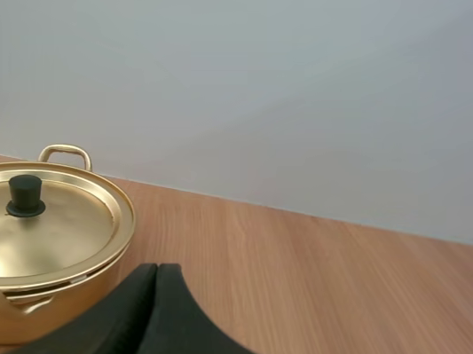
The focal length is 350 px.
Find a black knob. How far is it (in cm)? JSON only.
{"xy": [25, 194], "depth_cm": 24.7}
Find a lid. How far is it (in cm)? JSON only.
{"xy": [14, 232], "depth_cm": 23.9}
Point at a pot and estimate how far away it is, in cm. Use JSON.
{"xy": [5, 289], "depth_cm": 19.6}
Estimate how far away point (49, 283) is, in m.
0.206
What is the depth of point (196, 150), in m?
0.476
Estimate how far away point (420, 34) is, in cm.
39.6
